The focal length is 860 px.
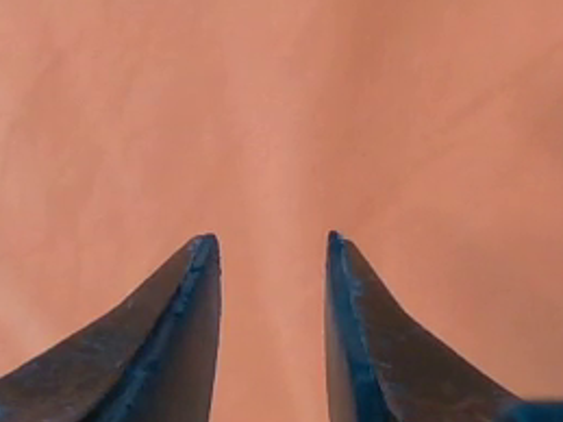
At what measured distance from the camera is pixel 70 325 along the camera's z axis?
11.71 inches

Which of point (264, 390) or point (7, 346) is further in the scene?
point (7, 346)

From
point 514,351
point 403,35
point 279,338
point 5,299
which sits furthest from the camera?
point 5,299

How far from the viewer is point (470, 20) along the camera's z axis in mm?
219

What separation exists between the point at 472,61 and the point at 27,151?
0.15 metres

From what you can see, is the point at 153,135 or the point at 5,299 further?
the point at 5,299

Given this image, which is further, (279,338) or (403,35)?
(279,338)

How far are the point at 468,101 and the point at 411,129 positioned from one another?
0.057ft

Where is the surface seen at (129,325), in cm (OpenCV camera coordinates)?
(-1.8, 1.4, 10.4)

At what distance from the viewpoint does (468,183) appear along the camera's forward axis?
23.4 centimetres

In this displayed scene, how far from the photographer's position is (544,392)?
248 mm

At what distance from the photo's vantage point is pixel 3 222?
0.29 meters

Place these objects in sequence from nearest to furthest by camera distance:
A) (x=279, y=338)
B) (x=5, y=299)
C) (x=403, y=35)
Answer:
(x=403, y=35) → (x=279, y=338) → (x=5, y=299)

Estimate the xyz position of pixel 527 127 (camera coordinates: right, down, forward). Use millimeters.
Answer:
(65, -22, 224)

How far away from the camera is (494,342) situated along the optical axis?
0.25 meters

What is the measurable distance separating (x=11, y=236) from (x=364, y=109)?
0.13 metres

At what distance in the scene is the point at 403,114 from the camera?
233 millimetres

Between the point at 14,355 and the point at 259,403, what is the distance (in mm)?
94

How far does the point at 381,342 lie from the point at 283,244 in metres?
0.16

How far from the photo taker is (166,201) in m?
0.27

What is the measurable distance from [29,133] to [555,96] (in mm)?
163

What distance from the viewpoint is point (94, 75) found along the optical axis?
261 mm

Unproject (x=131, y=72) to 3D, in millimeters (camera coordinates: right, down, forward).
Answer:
(-45, -42, 257)
